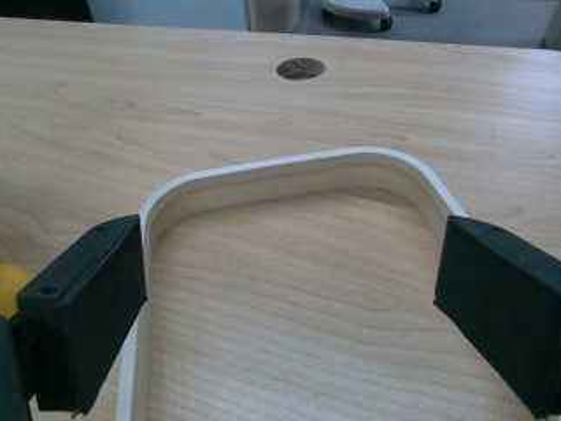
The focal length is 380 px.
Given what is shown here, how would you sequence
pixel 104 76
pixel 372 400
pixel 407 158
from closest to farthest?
1. pixel 372 400
2. pixel 407 158
3. pixel 104 76

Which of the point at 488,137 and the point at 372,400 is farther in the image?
the point at 488,137

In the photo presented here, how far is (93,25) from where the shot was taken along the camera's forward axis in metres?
0.523

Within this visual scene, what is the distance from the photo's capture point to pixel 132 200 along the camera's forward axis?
0.265 metres

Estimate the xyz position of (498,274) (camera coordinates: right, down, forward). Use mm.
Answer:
(44, 13, 80)

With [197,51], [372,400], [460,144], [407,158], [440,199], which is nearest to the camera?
[372,400]

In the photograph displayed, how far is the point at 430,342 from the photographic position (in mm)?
187

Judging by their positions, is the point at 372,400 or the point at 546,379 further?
the point at 372,400

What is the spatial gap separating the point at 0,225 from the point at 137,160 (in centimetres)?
10.6

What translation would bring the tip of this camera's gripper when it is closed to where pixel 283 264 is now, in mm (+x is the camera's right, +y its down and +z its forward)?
(0, 22, 109)

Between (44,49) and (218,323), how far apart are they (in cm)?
47.2

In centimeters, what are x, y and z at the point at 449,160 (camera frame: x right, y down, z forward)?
(12.1, -3.6, 28.0)

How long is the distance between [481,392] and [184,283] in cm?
15.4

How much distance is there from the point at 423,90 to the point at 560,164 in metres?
0.126

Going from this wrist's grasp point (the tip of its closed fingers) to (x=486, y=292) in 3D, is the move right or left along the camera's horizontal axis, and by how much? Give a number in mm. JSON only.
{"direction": "right", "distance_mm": 42}

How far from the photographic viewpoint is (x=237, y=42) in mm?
449

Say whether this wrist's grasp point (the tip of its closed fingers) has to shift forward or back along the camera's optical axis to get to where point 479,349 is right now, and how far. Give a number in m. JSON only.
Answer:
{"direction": "back", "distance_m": 0.026}

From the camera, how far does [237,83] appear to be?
378mm

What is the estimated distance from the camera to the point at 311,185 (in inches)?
10.05

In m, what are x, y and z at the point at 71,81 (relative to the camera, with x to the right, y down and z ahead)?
(-0.231, -0.142, 0.403)

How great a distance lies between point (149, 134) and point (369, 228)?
203 mm

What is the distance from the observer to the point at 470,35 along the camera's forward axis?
68.53 inches

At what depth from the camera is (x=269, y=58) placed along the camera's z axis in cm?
41.4

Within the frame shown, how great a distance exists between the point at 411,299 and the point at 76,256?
0.567 feet

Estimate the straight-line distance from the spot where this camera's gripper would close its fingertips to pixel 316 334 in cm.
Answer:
9.6

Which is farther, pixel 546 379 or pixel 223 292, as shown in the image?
pixel 223 292

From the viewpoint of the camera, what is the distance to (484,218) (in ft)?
0.787
